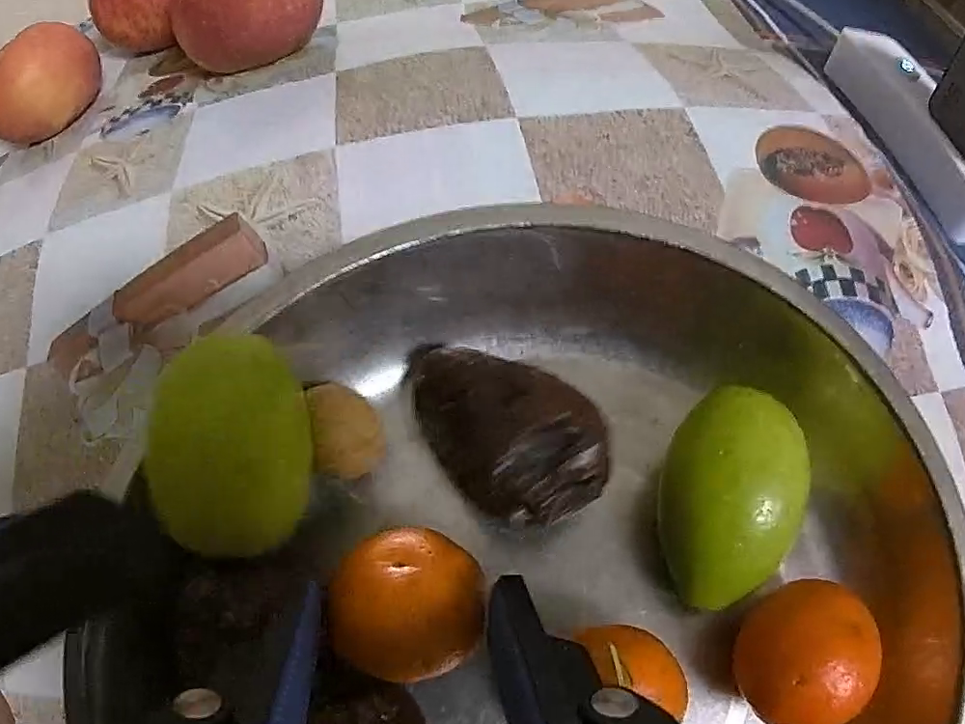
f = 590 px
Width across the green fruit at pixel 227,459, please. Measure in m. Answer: 0.037 metres.
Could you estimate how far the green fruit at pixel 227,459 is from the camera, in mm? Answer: 121 millimetres.
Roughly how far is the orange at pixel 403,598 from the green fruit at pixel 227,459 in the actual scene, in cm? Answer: 4.7 centimetres.
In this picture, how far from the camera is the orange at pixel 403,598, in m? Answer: 0.123 metres.
